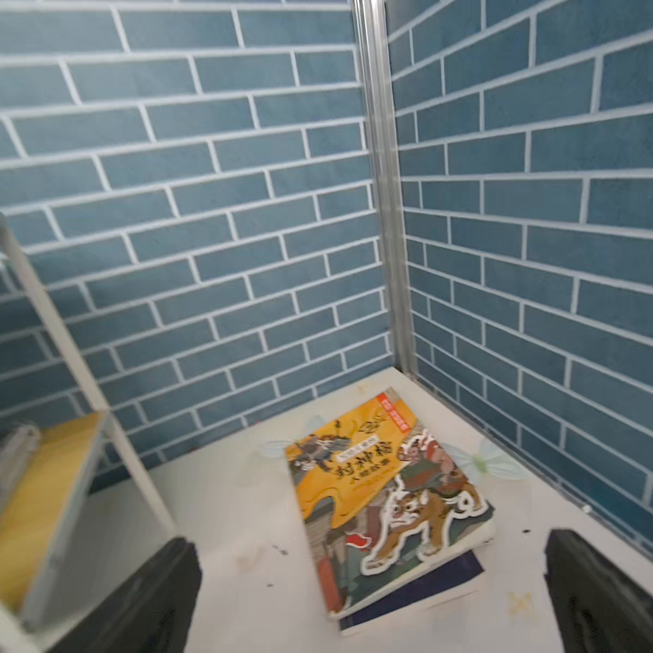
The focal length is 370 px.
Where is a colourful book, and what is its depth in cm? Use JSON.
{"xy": [395, 511], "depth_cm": 39.5}
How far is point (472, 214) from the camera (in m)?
0.47
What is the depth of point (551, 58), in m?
0.33
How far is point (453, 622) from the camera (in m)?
0.30
